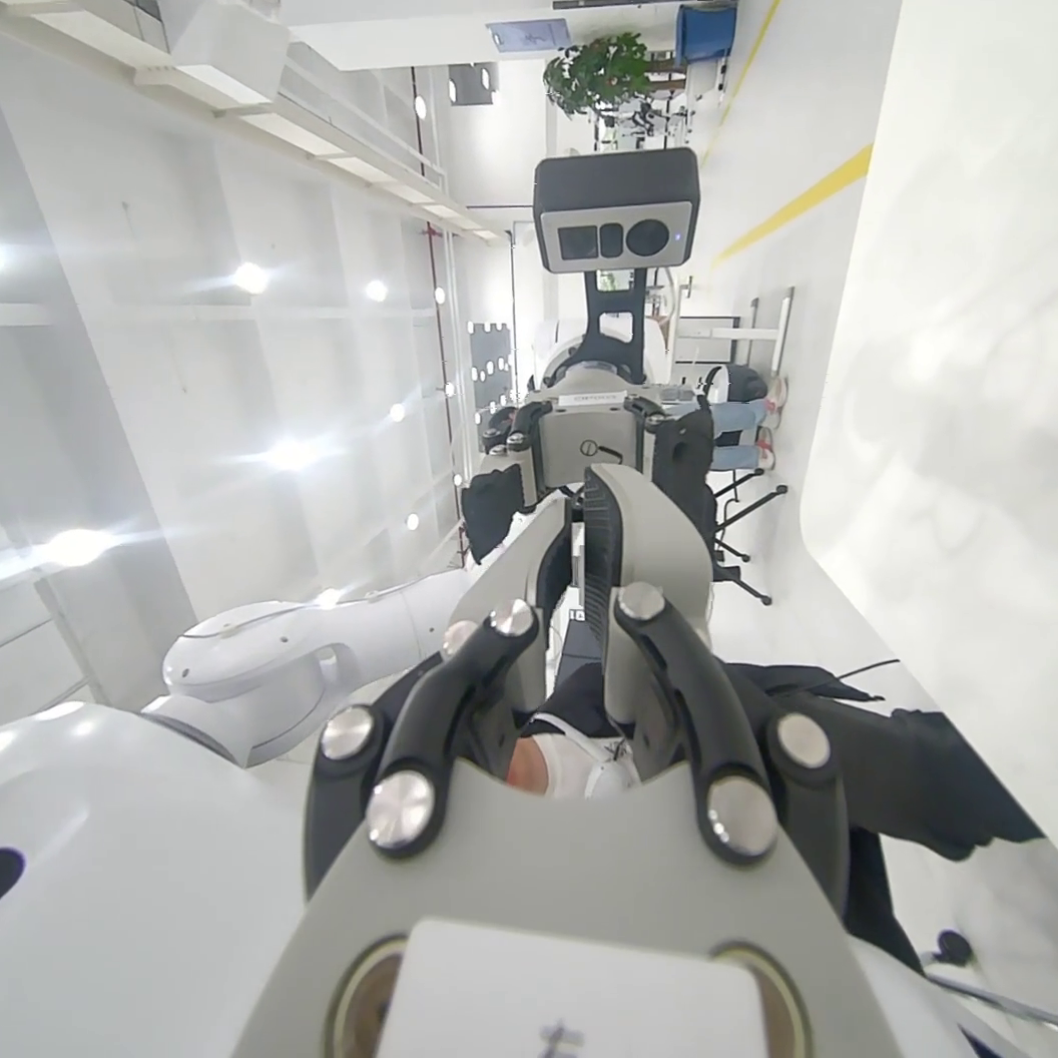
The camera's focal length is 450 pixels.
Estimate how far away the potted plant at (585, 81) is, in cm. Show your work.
Real size ≈ 106.5 cm
Edges: (547, 94), (649, 60)
Size in the image = √((649 − 547)² + (94 − 60)²) = 108 px
Distance from the camera = focal length × real size ÷ size in the image = 450 × 106.5 ÷ 108 = 443.8 cm
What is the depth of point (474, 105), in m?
5.981
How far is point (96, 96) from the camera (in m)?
3.171
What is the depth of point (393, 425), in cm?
572.3
